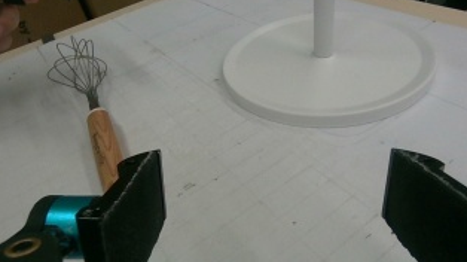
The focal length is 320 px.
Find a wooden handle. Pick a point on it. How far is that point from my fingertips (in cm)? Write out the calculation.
Where the fingertips would meet: at (266, 176), depth ~ 11.2 cm
Wooden handle: at (106, 148), depth ~ 25.5 cm
Ahead = object depth - fingertip depth = 25.5 - 11.2 = 14.3 cm
Right of the fingertips ~ -11.5 cm
Down from the fingertips ~ -1.4 cm
Distance = sqrt(ahead**2 + right**2 + down**2) = sqrt(14.3**2 + (-11.5)**2 + (-1.4)**2) = 18.4 cm
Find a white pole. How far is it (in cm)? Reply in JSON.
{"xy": [320, 29], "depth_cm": 30.8}
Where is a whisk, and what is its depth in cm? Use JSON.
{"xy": [78, 72], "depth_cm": 40.7}
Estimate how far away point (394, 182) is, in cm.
10.0
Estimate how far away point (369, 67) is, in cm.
30.0
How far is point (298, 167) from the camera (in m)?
0.239
